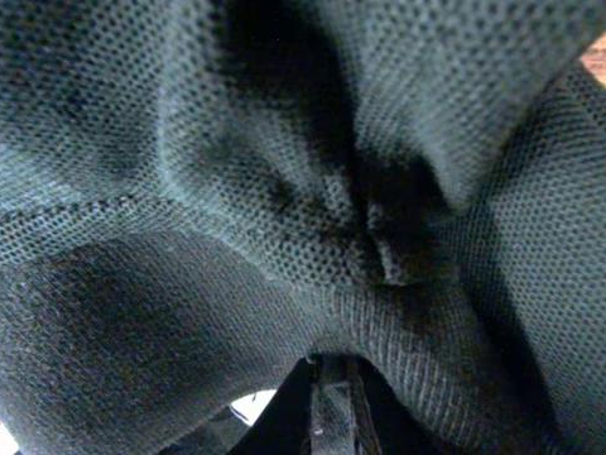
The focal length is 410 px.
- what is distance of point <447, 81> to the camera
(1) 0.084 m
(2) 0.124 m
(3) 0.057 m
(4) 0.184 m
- 3
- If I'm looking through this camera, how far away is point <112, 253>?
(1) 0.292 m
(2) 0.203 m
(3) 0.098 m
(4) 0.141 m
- 3
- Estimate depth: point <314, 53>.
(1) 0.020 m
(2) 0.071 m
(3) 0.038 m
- 2
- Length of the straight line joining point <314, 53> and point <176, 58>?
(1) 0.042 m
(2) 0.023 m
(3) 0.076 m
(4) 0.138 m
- 2
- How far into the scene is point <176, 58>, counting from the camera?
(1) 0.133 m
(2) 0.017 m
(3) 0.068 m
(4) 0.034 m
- 3
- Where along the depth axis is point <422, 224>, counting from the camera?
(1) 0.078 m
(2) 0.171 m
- 1
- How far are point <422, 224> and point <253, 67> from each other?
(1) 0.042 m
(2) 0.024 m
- 1
